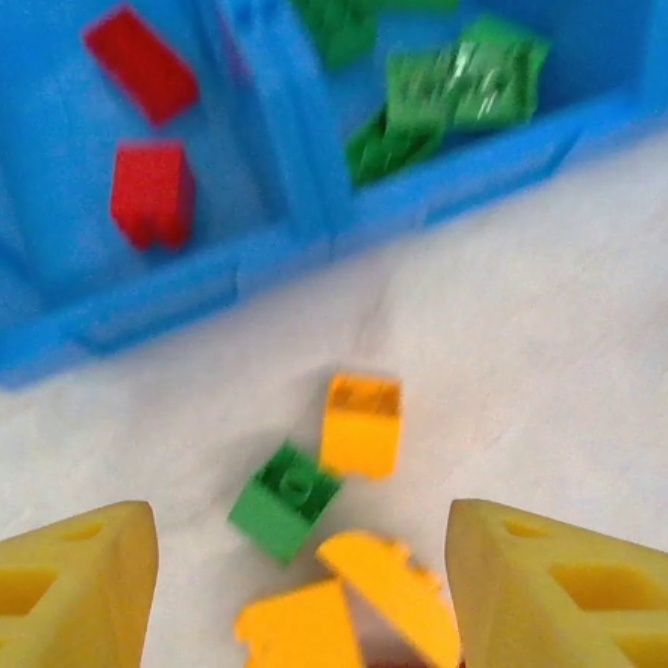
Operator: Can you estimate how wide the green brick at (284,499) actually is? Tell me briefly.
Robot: roughly 3.1 centimetres
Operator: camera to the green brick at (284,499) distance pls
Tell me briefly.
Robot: About 24.0 centimetres.
